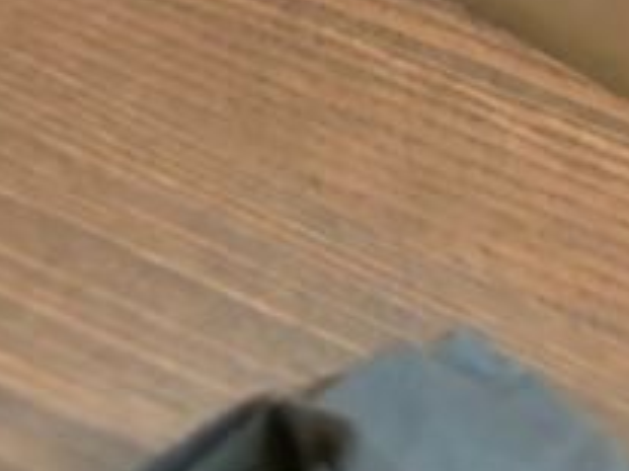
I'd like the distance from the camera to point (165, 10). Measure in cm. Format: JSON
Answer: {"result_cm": 27.9}
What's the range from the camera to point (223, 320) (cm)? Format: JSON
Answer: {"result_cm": 24.0}
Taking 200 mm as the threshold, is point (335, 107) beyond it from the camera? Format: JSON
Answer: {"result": true}
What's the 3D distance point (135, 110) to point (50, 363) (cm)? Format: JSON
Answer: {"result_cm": 7.1}
